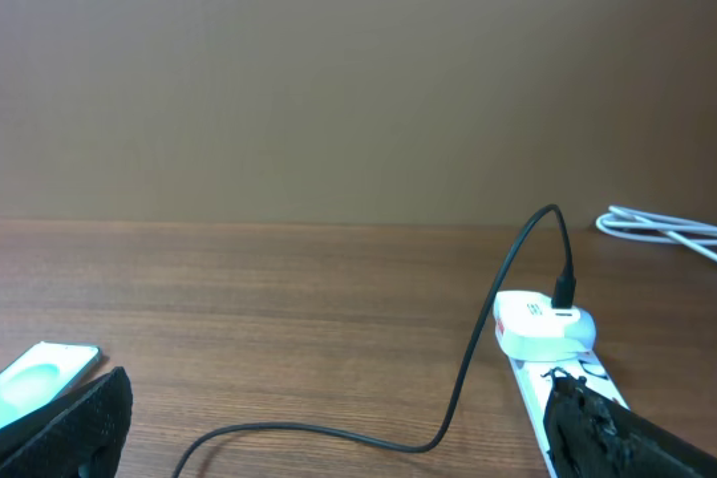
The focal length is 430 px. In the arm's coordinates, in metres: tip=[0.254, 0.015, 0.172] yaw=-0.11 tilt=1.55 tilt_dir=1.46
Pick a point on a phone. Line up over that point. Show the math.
Phone: pixel (49, 367)
Going straight down, the gripper lands: below the image
Gap right in the image ~ -0.249 m
Gap up in the image ~ 0.206 m
Image right, in the arm's axes = (cos(yaw), sin(yaw)) = (cos(-0.11), sin(-0.11)) = (0.994, -0.110)
Image up, in the arm's axes = (-sin(yaw), cos(yaw)) = (0.110, 0.994)
Move = gap right * image right + gap up * image up = -0.249 * (0.994, -0.110) + 0.206 * (0.110, 0.994) = (-0.225, 0.232) m
Goal = tip + move = (0.254, 0.015) + (-0.225, 0.232) = (0.029, 0.247) m
Distance to move = sqrt((-0.225)**2 + 0.232**2) = 0.323 m
Already lined up (within 0.02 m)? 0.323 >= 0.02, so no
